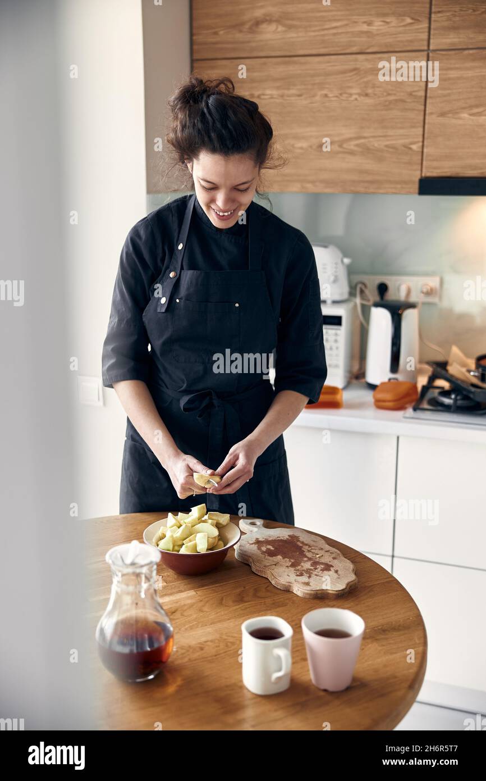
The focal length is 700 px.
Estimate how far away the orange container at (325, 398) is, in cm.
219.7
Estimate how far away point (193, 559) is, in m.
1.12
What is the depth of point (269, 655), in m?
0.84
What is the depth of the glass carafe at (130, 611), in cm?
83.6
